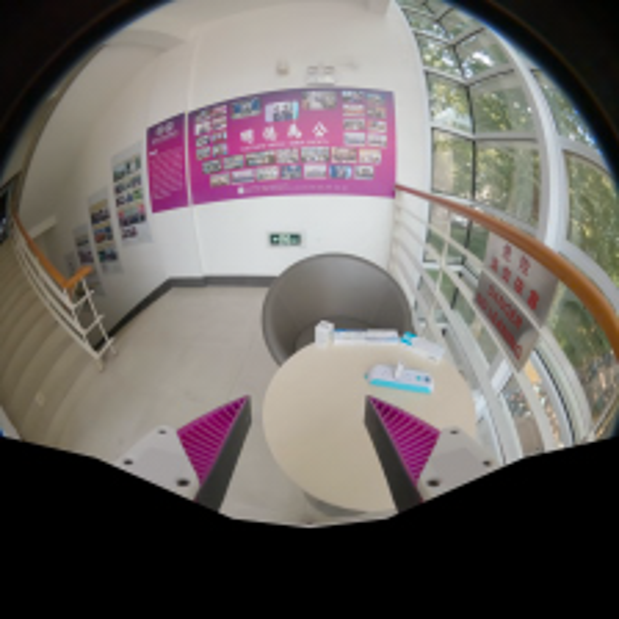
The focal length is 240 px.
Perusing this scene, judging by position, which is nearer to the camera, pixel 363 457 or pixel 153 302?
pixel 363 457

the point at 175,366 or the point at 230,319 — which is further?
the point at 230,319

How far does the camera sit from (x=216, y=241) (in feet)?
8.47

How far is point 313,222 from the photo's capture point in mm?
2372

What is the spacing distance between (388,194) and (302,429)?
2.26 metres

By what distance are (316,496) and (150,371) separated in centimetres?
187.5

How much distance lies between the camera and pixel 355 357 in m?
0.74

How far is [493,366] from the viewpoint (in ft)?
4.84

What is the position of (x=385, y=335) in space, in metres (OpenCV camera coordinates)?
(0.259, 0.093, 0.800)

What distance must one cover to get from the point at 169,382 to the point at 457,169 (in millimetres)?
3377

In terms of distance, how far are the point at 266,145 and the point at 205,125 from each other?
74.7 centimetres

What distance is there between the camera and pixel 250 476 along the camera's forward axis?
3.545ft

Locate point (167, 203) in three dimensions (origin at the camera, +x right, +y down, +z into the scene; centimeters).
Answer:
(-168.1, -124.4, 228.3)

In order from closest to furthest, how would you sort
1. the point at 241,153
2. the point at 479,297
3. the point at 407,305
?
the point at 479,297 → the point at 407,305 → the point at 241,153

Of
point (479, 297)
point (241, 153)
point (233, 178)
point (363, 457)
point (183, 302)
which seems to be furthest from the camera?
point (183, 302)

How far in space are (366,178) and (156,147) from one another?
95.08 inches

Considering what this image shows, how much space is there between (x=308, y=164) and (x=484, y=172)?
75.31 inches

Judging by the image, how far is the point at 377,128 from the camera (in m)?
1.75

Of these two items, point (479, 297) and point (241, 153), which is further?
point (241, 153)

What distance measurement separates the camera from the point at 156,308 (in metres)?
2.52

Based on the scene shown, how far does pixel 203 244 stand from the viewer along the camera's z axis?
2.61m

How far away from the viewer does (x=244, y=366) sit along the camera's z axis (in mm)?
1790

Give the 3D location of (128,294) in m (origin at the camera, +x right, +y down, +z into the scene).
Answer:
(-2.864, -0.226, 3.013)
